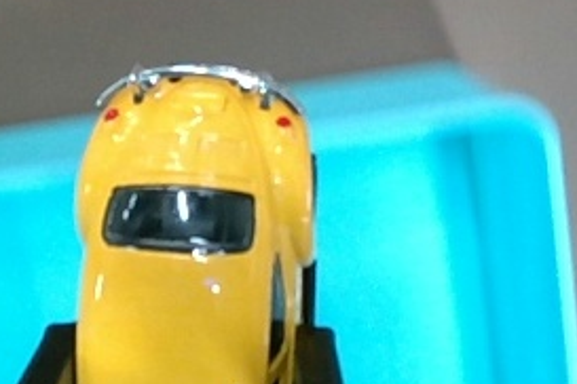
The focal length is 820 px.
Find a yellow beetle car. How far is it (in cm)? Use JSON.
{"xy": [197, 159], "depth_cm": 14.3}
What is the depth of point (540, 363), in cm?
28.0
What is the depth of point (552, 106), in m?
0.333
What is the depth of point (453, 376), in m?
0.361
